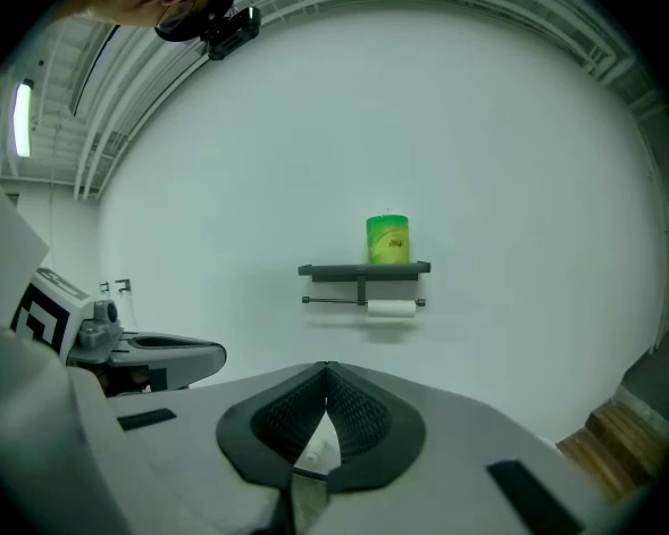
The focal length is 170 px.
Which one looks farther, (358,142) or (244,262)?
(244,262)

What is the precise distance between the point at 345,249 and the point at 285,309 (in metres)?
0.259

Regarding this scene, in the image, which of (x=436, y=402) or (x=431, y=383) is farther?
(x=431, y=383)

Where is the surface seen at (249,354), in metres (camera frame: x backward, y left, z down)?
(-0.555, 0.316, 0.327)

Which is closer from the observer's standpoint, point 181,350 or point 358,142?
point 181,350

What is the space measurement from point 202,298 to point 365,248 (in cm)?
67.2

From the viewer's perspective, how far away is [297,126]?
0.471m

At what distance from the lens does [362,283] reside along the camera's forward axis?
14.47 inches

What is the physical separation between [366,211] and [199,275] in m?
0.689

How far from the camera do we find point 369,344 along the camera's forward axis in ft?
1.483

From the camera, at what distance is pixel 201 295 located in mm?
601

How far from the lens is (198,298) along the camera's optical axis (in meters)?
0.609

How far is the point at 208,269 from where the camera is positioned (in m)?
0.582

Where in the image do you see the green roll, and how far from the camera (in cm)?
(387,239), 34.3 cm

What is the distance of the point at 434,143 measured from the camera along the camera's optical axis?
0.385 m

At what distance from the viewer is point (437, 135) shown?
1.247ft

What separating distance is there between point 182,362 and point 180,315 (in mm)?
868

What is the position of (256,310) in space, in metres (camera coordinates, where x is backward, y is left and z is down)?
(-0.533, 0.263, 0.145)
